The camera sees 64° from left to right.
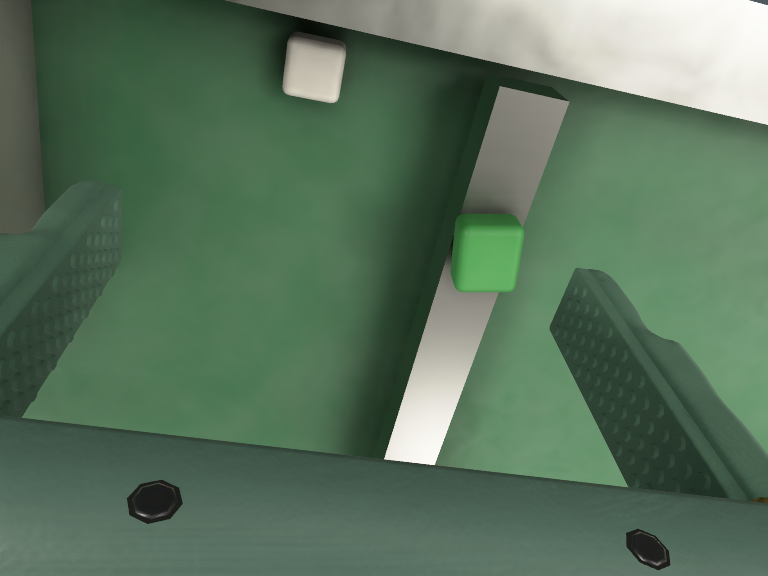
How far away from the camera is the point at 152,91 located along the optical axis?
13.07 inches

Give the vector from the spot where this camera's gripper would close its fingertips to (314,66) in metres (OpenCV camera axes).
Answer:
(-0.028, -0.107, 0.158)

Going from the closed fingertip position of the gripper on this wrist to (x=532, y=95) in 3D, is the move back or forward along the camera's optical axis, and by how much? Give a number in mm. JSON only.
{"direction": "forward", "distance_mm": 142}

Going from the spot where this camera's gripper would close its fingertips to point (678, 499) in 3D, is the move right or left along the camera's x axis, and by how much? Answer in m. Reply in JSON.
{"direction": "right", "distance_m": 0.042}

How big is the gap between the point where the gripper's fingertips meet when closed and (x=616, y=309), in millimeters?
63

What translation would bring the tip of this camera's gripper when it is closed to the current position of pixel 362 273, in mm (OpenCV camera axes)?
(-7, -3, 246)

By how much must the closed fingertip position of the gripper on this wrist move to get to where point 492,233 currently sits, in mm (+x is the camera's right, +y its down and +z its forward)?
(62, -21, 156)

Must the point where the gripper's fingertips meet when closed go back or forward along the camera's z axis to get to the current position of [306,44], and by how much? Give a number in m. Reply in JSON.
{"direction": "forward", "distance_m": 0.153}

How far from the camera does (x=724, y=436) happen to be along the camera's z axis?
0.347 ft

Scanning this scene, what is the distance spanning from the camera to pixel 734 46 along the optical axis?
0.288 metres

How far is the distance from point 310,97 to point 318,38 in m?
0.029

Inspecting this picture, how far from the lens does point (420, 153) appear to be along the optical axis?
359mm

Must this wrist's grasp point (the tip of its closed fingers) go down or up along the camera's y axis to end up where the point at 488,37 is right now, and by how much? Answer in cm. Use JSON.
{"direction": "up", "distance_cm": 10.9}

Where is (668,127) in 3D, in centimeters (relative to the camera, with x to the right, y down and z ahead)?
(16.8, -9.5, 35.9)

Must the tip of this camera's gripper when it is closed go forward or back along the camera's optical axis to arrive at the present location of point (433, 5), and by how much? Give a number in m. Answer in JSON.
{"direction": "forward", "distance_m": 0.119}

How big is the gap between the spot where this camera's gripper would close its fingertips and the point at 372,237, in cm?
23.5

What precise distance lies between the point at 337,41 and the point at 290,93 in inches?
1.42

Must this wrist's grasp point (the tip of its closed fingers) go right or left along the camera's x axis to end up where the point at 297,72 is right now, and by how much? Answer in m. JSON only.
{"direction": "left", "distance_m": 0.037}

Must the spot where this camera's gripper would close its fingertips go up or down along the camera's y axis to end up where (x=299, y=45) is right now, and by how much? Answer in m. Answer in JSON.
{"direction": "up", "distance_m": 0.115}

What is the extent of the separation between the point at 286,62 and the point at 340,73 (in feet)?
0.091
